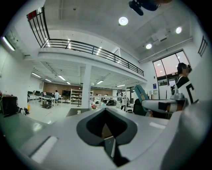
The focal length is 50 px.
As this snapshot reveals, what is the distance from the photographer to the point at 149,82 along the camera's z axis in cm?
391.3

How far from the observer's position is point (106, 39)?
8.835 feet

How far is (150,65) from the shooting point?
3.901 m

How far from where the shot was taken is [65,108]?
328.3 centimetres

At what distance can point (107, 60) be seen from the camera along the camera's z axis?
2.095 m

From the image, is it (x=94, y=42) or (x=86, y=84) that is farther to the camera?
(x=94, y=42)

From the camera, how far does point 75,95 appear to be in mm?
5685

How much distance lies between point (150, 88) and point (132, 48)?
14.127 ft

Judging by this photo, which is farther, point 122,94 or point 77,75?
point 77,75

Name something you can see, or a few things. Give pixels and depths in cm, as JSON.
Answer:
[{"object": "knife", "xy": [141, 95], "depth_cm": 14.5}]

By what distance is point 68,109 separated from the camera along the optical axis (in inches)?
128.83

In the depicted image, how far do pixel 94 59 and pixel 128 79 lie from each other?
11.191ft

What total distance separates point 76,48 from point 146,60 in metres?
6.291

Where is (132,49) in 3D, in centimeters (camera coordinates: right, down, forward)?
(259.3, -351.1, 394.0)

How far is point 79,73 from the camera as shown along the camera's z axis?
2.696 m

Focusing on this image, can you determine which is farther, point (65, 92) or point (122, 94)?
point (65, 92)

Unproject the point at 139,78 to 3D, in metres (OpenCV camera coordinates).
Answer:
(2.601, -0.457, 3.410)

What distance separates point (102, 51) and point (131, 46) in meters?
3.559
